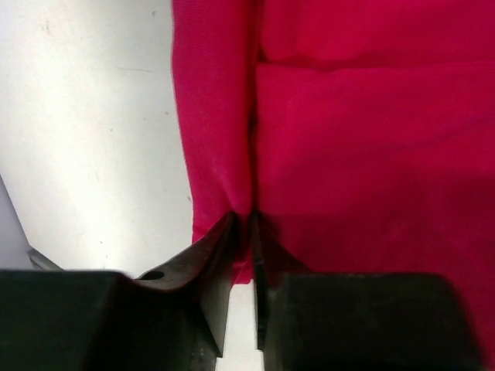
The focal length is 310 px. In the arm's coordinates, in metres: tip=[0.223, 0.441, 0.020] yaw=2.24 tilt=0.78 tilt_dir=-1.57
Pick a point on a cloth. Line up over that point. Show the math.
Cloth: at (337, 117)
Spot straight below the gripper: (242, 221)
Error right in the picture ≈ 0.040 m
Error up in the picture ≈ 0.055 m
Picture right, in the arm's axes = (cos(yaw), sin(yaw)) = (cos(2.24), sin(2.24)) = (-0.620, 0.784)
Picture up, in the arm's axes = (-sin(yaw), cos(yaw)) = (-0.784, -0.620)
Move = error right × picture right + error up × picture up = 0.040 × (-0.620, 0.784) + 0.055 × (-0.784, -0.620) = (-0.068, -0.003) m
New position = tip + move = (0.223, 0.441) + (-0.068, -0.003) = (0.155, 0.438) m
Distance to move = √((-0.068)² + (-0.003)²) = 0.068 m
Already lined up (within 0.02 m)? 0.068 ≥ 0.02, so no
